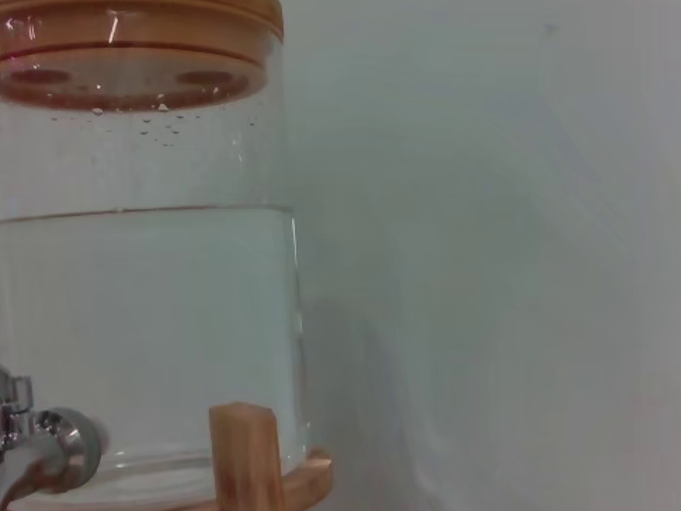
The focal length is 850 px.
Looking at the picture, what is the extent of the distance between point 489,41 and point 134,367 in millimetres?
252

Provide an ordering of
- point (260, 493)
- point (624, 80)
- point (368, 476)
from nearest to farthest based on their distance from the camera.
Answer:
point (260, 493) → point (624, 80) → point (368, 476)

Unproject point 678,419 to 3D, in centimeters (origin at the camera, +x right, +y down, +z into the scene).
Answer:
(16.3, 7.9, 40.7)

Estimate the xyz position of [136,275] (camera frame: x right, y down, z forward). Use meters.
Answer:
(-0.083, 0.008, 0.352)

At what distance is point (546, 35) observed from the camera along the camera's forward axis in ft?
1.432

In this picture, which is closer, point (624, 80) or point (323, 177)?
point (624, 80)

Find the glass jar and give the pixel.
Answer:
(138, 309)

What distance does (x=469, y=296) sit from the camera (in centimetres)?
46.7

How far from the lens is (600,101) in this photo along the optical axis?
422 mm

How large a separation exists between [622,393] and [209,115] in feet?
0.793

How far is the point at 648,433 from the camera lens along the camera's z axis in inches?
16.38

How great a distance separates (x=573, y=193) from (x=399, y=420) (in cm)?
16.8

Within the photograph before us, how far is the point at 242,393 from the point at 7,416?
9.1cm

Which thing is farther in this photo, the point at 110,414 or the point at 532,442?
the point at 532,442

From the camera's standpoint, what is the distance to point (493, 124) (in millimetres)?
455

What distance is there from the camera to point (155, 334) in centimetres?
35.3

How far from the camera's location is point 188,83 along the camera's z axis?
366 millimetres

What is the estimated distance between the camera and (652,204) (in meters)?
0.409
